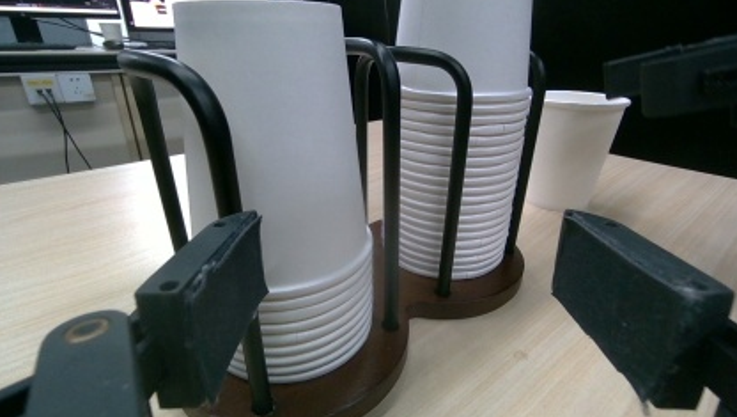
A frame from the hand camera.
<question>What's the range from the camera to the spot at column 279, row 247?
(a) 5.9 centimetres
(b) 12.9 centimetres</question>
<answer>b</answer>
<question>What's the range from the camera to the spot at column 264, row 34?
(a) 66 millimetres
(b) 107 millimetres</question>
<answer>b</answer>
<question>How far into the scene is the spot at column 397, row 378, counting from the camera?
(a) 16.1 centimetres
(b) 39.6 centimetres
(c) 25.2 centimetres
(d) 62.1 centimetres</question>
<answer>a</answer>
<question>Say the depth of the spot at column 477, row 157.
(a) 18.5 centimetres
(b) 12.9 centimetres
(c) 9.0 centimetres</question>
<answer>a</answer>
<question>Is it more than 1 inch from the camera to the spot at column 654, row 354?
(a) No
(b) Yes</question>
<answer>b</answer>
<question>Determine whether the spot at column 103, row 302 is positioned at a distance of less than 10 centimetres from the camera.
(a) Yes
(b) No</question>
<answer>b</answer>
